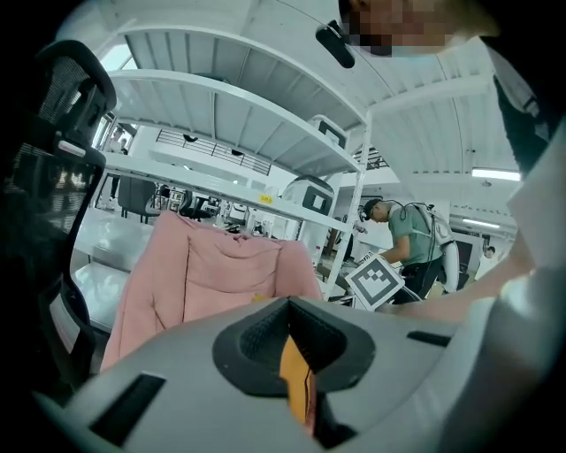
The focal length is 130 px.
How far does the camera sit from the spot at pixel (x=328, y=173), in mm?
1041 mm
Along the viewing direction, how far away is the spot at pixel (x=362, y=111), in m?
1.217 m
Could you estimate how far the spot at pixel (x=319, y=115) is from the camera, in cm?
68.8 cm
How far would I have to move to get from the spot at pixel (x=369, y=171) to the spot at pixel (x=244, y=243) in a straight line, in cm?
414.6 cm
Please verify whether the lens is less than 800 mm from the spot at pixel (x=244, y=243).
yep
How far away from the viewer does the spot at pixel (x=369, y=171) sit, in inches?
129.7 in
